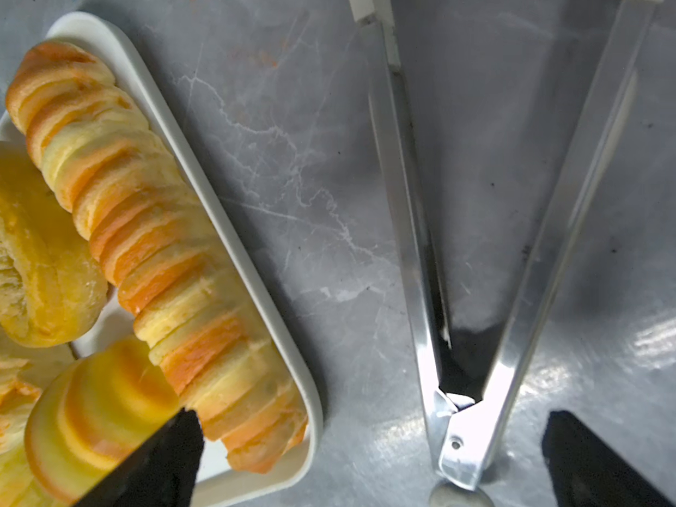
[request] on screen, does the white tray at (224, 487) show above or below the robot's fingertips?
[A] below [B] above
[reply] A
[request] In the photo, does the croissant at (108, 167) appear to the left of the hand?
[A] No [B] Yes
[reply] B
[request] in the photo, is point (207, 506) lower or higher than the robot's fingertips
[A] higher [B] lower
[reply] B
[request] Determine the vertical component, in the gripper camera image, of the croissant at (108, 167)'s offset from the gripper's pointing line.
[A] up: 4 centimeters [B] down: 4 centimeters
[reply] A
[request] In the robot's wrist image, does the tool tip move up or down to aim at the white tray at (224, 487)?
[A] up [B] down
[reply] B
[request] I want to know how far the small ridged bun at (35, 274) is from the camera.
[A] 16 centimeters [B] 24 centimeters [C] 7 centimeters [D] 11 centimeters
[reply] A
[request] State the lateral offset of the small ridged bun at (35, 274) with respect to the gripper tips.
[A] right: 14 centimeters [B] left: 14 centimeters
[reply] B
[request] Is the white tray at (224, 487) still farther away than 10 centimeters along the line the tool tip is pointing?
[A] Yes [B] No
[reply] B
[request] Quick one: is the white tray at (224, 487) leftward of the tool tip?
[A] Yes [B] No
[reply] A
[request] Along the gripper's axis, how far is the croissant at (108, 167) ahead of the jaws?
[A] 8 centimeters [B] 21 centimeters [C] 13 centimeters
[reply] A
